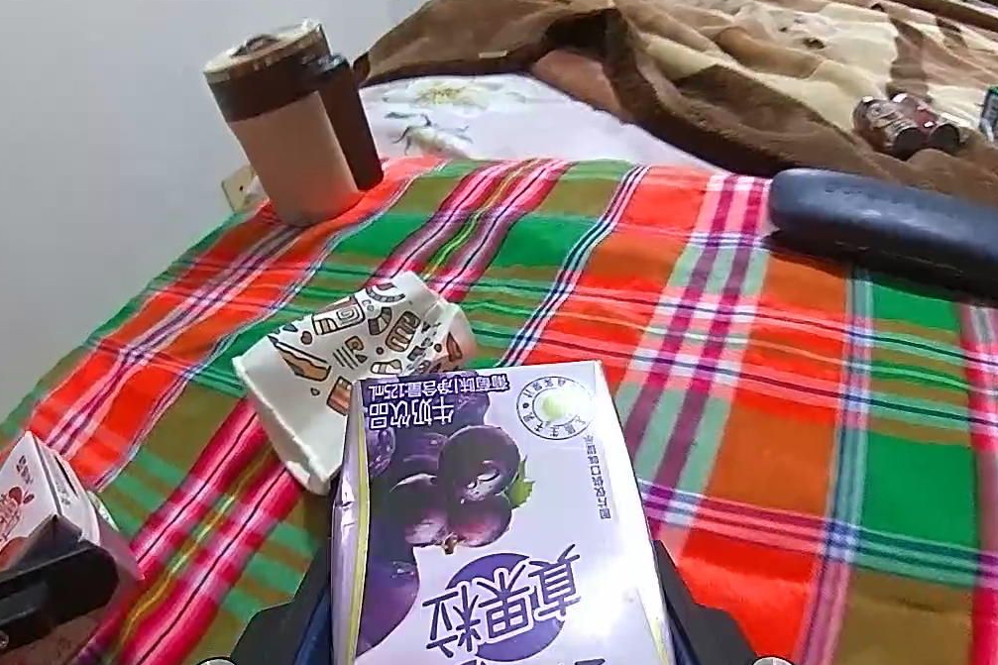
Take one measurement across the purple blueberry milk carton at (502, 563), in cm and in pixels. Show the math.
Physical size ~ 5.1 cm
Edge pixels: (330, 576), (656, 553)
Size in the image = sqrt((656 - 330)**2 + (576 - 553)**2) = 327 px
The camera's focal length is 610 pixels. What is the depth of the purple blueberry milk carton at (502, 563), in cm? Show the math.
Distance = focal length * physical size / size in the image = 610 * 5.1 / 327 = 9.5 cm
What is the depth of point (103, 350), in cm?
34.3
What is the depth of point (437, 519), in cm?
9.7
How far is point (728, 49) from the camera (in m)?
0.688
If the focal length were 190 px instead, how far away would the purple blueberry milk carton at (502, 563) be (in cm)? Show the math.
Distance = focal length * physical size / size in the image = 190 * 5.1 / 327 = 3.0 cm
